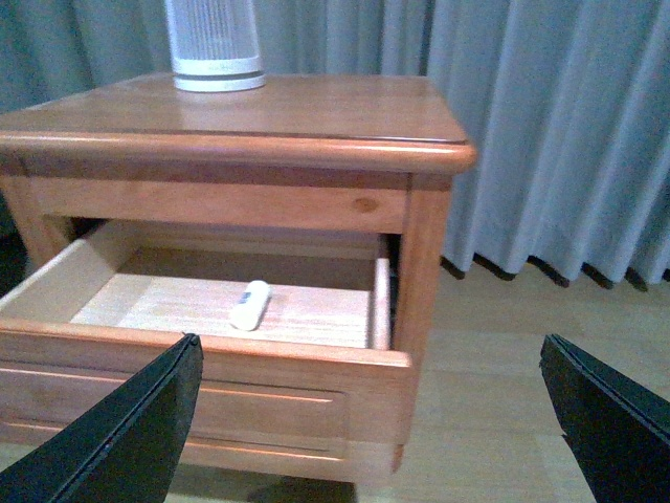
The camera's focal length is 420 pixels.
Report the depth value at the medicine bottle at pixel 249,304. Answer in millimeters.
460 millimeters.
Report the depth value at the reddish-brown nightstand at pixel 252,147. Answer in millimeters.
357 millimeters.
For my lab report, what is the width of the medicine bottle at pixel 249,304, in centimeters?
3.3 centimeters.
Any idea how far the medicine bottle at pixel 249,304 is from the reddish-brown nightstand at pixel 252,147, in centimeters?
18.1 centimeters.
